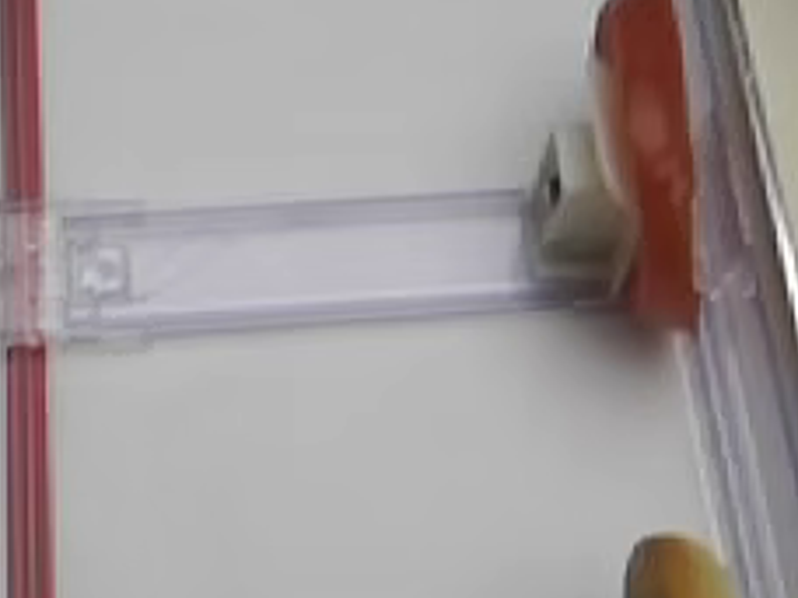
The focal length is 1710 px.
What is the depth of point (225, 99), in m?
0.45
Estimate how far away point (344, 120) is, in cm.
44.5
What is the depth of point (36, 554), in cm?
39.9
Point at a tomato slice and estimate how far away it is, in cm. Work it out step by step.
Position in the image: (638, 40)
Endpoints: (606, 156), (690, 146)
Span in the image = √((690 - 606)² + (156 - 146)²) = 85 px
True span ≈ 1.8 cm
Distance from the camera = focal length × true span / span in the image = 1710 × 1.8 / 85 = 36.2 cm
